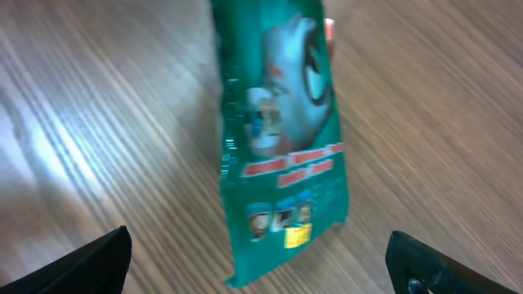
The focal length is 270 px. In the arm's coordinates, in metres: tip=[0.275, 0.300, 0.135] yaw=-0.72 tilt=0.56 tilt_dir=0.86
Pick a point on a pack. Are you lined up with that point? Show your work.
Pack: pixel (283, 191)
Where the gripper would land: (259, 223)
Offset right in the picture: about 0.014 m
Offset up in the picture: about 0.016 m
Picture right, in the arm's axes = (cos(yaw), sin(yaw)) = (cos(-0.72), sin(-0.72)) = (0.752, -0.659)
Picture up, in the arm's axes = (-sin(yaw), cos(yaw)) = (0.659, 0.752)
Move = offset right * picture right + offset up * picture up = 0.014 * (0.752, -0.659) + 0.016 * (0.659, 0.752) = (0.021, 0.003) m
Target = tip + move = (0.275, 0.300) + (0.021, 0.003) = (0.296, 0.303) m
Distance to move = sqrt(0.021^2 + 0.003^2) = 0.021 m
Lined up (within 0.02 m)? 0.021 >= 0.02, so no
